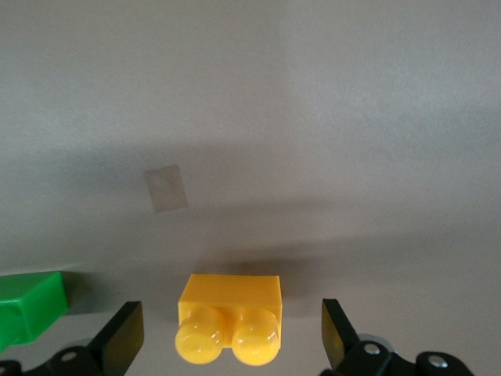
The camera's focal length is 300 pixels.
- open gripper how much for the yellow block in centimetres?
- About 6.2 centimeters across.
